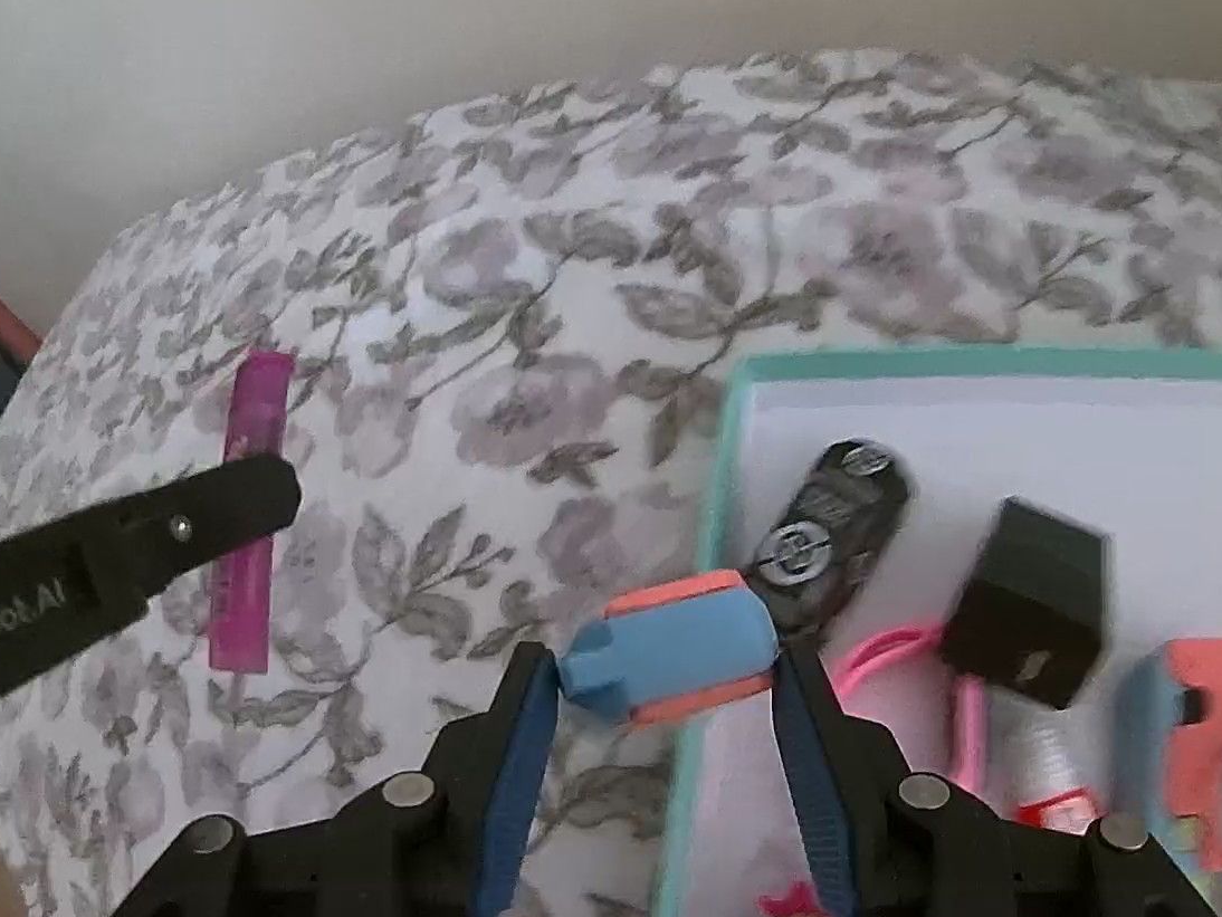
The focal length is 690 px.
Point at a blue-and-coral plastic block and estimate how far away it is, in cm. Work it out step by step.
Pixel: (670, 649)
Edges: (562, 689), (770, 618)
Apparent size = sqrt((770 - 562)^2 + (689 - 618)^2) = 220 px
Real size: about 3.8 cm
Depth = focal length * real size / apparent size = 690 * 3.8 / 220 = 11.9 cm
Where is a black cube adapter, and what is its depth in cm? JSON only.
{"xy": [1031, 604], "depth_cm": 14.7}
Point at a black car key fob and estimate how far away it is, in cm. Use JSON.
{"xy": [830, 545], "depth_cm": 19.1}
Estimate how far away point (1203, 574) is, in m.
0.174
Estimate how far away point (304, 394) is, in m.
0.342
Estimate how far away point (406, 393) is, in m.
0.316
